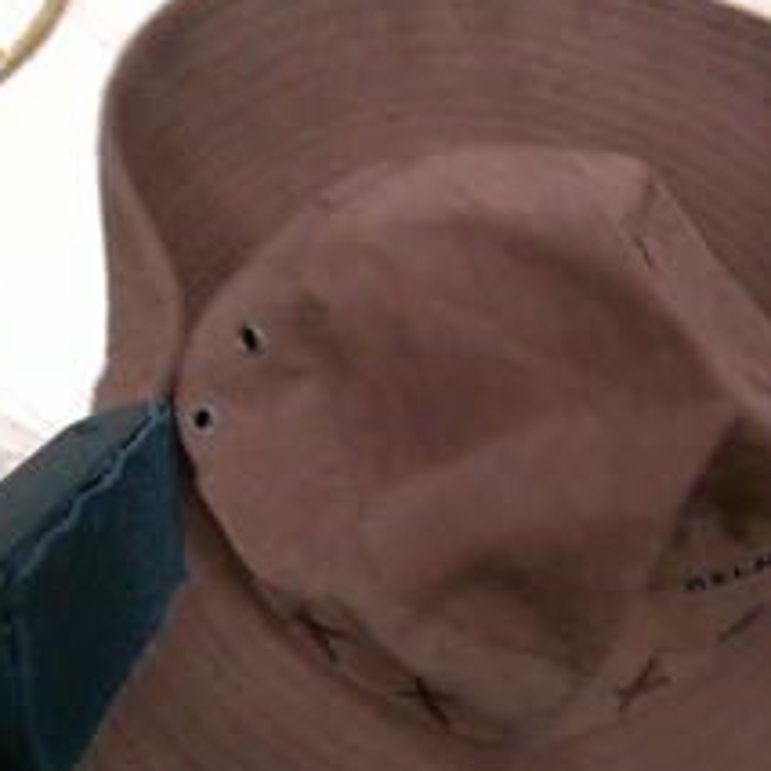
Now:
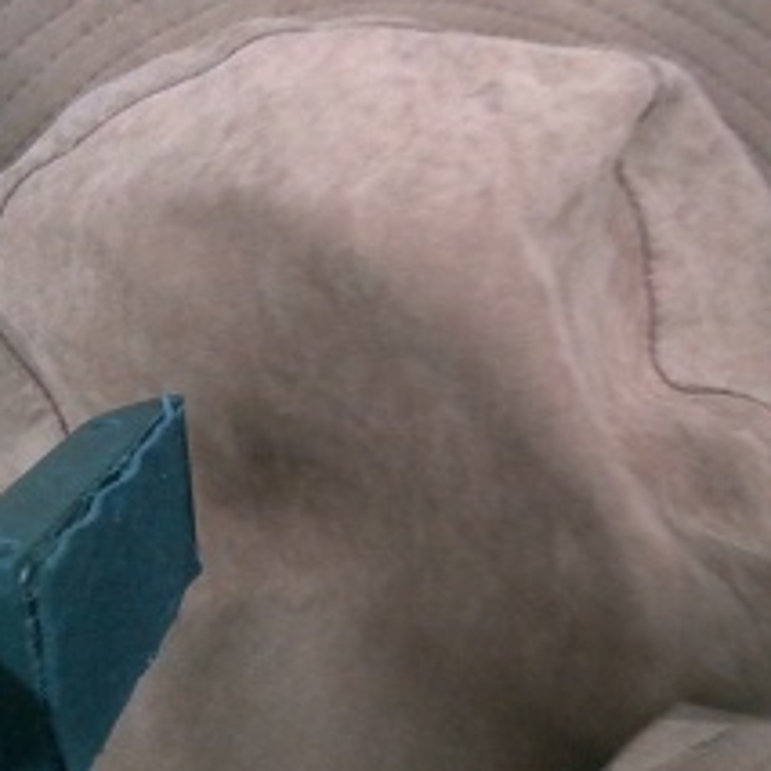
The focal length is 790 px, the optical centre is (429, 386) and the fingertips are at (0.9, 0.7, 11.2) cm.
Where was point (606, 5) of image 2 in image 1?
[589, 137]
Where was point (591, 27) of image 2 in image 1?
[592, 147]
